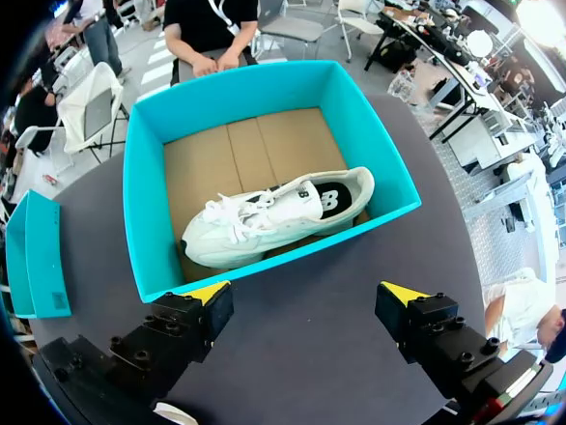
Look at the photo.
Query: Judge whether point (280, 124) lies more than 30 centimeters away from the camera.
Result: Yes.
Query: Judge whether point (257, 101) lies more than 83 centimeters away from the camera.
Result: No.
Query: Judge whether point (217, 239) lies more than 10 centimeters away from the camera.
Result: Yes.
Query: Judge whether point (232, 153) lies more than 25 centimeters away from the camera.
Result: Yes.
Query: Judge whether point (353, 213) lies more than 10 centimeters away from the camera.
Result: Yes.
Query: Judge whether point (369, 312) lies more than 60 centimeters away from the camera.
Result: No.
